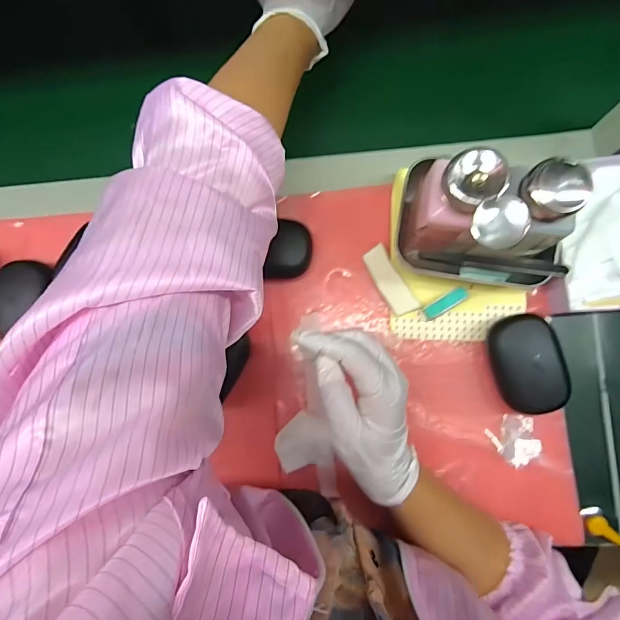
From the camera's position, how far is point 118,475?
0.148m

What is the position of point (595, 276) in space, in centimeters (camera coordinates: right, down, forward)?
(25.4, -3.0, 35.2)

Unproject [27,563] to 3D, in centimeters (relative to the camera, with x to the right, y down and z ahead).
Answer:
(-9.0, 8.0, 12.6)

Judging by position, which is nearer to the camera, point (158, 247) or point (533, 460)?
point (158, 247)

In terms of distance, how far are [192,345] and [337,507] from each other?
7.01 inches

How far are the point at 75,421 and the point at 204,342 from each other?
7.1cm

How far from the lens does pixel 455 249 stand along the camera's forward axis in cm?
35.7

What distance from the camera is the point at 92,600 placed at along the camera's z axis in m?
0.117

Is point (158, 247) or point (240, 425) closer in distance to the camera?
point (158, 247)

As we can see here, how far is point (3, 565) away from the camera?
0.123m

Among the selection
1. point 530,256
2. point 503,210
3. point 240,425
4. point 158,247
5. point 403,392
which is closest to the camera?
point 158,247

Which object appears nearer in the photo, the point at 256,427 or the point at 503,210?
the point at 503,210

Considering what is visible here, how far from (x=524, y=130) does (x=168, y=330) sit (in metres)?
0.549

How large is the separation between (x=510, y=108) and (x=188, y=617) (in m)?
0.624

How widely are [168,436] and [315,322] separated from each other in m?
0.234

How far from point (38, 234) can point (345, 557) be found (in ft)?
1.483

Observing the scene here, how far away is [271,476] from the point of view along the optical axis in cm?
37.9

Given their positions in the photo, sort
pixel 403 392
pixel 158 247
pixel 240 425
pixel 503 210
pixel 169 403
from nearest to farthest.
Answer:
pixel 169 403, pixel 158 247, pixel 503 210, pixel 403 392, pixel 240 425

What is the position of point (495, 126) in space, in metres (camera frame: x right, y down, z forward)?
(0.255, -0.252, 0.545)

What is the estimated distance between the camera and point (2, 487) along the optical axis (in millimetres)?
145

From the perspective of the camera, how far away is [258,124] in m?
0.257

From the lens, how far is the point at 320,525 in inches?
10.60

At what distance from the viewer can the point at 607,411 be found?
0.367 m
